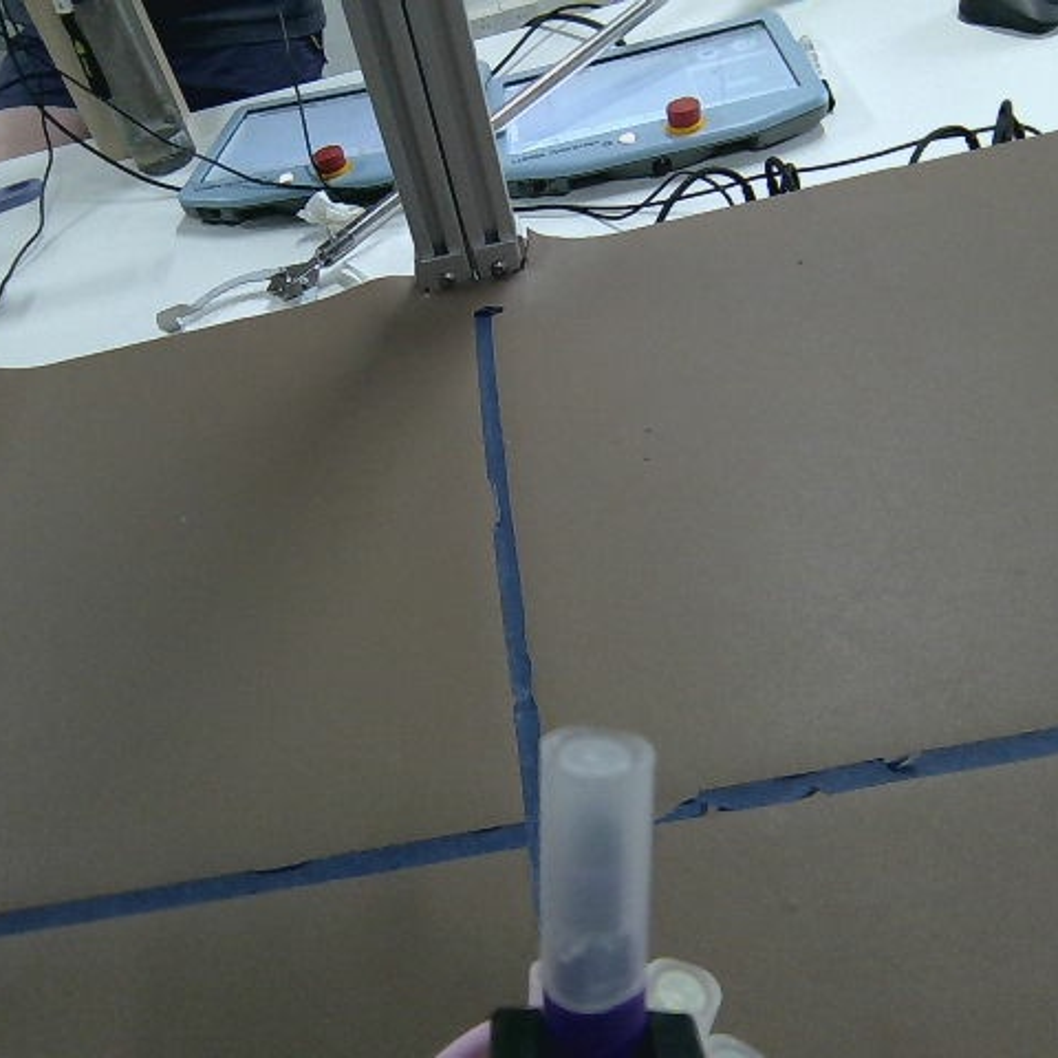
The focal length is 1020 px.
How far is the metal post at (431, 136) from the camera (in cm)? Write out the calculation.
True size: about 5.9 cm
Endpoints: (386, 148), (489, 121)
Apparent size = sqrt((489 - 386)^2 + (148 - 121)^2) = 106 px
Depth = focal length * true size / apparent size = 1020 * 5.9 / 106 = 56.8 cm
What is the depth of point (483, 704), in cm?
41.8
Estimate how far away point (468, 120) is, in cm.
56.3
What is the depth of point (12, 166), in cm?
123.1
